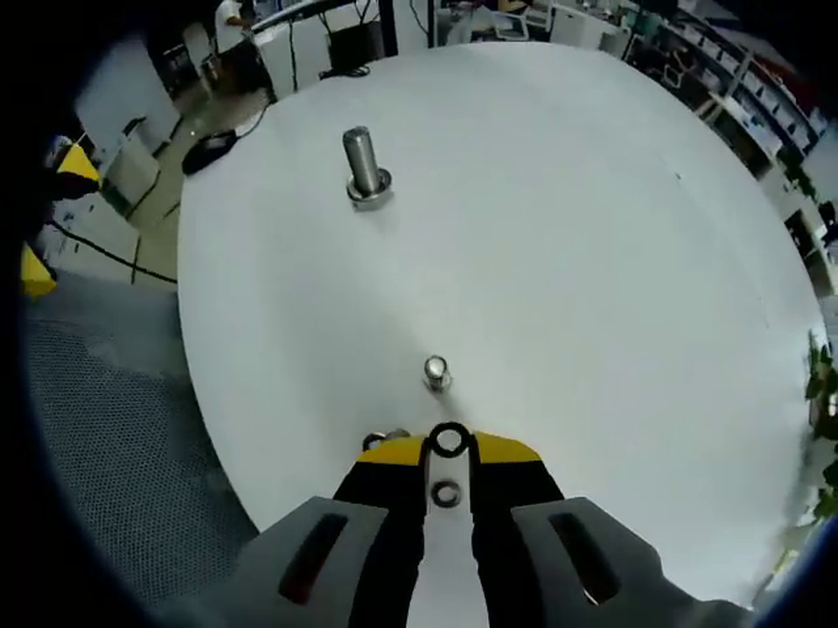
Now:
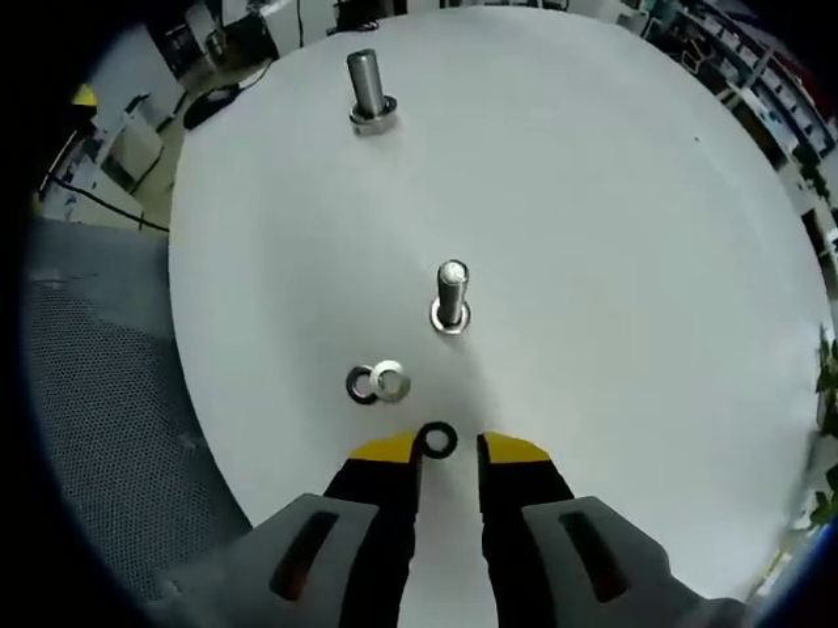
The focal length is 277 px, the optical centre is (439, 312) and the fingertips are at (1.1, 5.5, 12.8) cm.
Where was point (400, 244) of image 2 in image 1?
[400, 322]
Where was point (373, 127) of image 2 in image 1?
[370, 204]
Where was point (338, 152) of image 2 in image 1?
[336, 228]
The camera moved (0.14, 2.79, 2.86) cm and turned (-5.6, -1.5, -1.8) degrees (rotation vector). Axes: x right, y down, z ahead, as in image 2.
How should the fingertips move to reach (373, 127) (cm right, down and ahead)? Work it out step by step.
Same point in image 1: (370, 204)
Lens distortion: too large to triangulate
Estimated depth ≈ 16.6 cm
Right of the camera ≈ -4.8 cm
Down from the camera ≈ -13.6 cm
From the fingertips = (right, down, depth) - fingertips = (-4.8, -13.6, 16.6) - (1.1, 5.5, 12.8) = (-5.9, -19.1, 3.8) cm
Would closing now pinch that exact spot? no
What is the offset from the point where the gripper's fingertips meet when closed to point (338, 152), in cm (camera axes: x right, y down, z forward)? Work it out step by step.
Same point in image 1: (336, 228)
Lens distortion: too large to triangulate
Estimated depth ≈ 16.9 cm
Right of the camera ≈ -7.4 cm
Down from the camera ≈ -11.8 cm
From the fingertips = (right, down, depth) - fingertips = (-7.4, -11.8, 16.9) - (1.1, 5.5, 12.8) = (-8.5, -17.3, 4.1) cm
Would closing now pinch that exact spot? no
